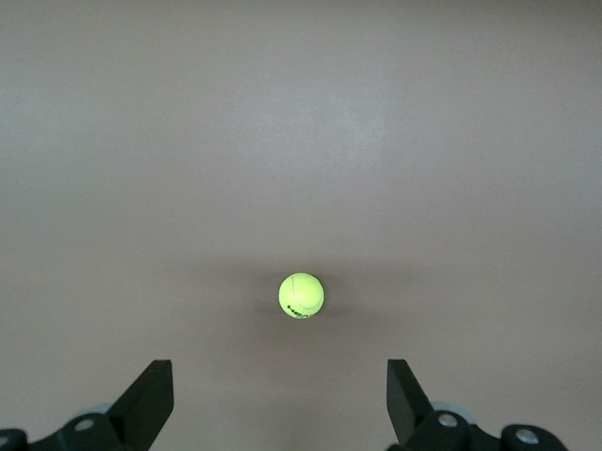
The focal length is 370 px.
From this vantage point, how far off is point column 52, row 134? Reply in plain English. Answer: 564 mm from the camera.
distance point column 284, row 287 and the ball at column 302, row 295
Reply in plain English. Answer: About 30 mm.
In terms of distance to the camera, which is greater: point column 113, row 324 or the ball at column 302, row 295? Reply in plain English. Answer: Point column 113, row 324 is deeper.
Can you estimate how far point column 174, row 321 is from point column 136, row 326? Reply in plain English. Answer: I'd say 65 mm.
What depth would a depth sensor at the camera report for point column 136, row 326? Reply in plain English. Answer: Roughly 596 mm from the viewpoint.
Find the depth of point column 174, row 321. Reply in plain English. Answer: Somewhere near 591 mm.
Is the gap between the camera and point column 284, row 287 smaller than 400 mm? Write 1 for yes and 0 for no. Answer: 0
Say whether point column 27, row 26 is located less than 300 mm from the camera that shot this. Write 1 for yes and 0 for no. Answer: 0
